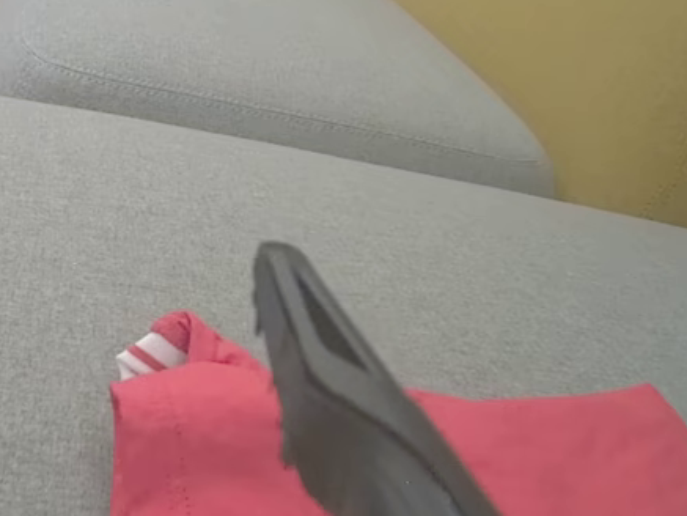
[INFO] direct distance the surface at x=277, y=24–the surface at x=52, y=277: 553 millimetres
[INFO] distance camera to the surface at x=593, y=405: 316 millimetres
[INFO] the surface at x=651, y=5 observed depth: 832 millimetres
